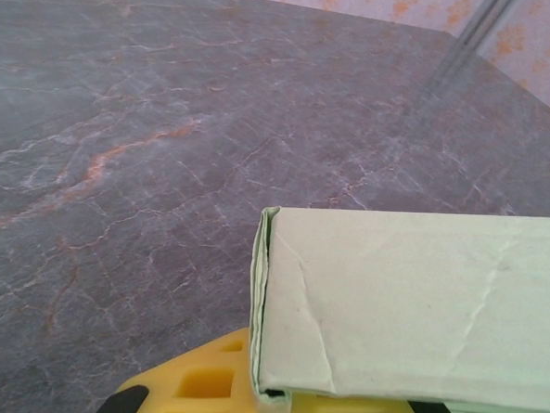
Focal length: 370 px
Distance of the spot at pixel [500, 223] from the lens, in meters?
0.074 m.
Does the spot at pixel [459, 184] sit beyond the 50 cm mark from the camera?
Nope.
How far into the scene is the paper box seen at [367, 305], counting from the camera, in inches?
2.4 in.
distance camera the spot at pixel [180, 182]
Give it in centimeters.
20.6 cm.
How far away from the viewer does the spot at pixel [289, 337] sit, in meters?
0.058 m.
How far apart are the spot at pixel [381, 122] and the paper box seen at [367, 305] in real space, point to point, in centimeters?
30.4 cm.
